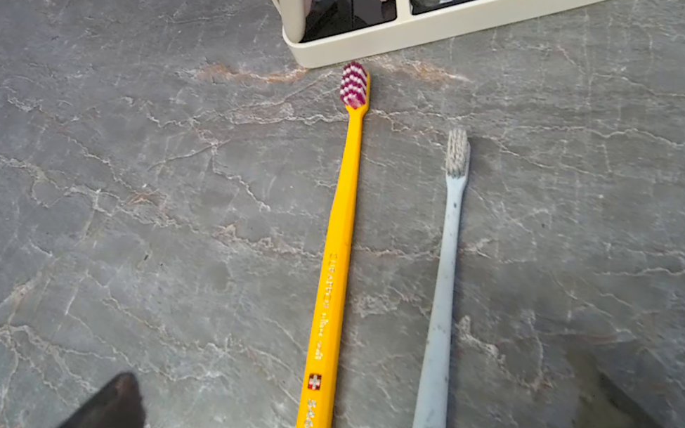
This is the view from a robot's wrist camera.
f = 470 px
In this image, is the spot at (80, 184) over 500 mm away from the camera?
no
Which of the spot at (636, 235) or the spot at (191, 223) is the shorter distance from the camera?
spot at (636, 235)
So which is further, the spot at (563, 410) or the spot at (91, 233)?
spot at (91, 233)
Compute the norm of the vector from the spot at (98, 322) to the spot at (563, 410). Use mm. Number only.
223
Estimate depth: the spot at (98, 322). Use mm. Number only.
262
